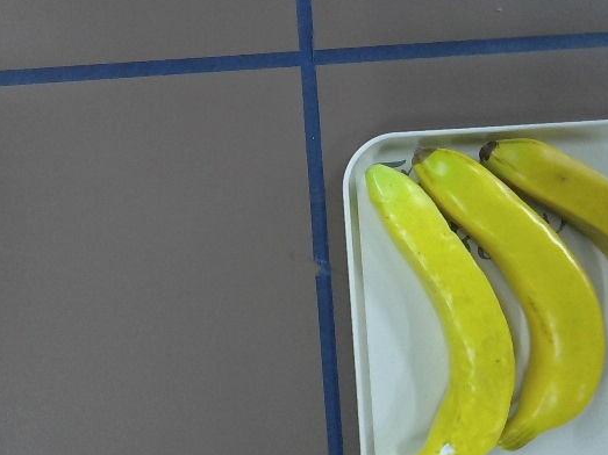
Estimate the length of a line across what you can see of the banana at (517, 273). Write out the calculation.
Physical size ≈ 15.8 cm
Edges: (485, 168), (564, 422)
Size in pixels = sqrt((564 - 485)^2 + (422 - 168)^2) = 266 px
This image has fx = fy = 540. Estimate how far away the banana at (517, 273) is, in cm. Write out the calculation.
Depth = focal length * physical size / size in pixels = 540 * 15.8 / 266 = 32.1 cm
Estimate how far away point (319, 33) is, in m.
0.35
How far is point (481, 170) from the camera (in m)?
0.32
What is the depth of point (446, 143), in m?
0.35
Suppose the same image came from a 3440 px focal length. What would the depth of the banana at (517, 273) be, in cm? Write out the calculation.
Depth = focal length * physical size / size in pixels = 3440 * 15.8 / 266 = 204.3 cm
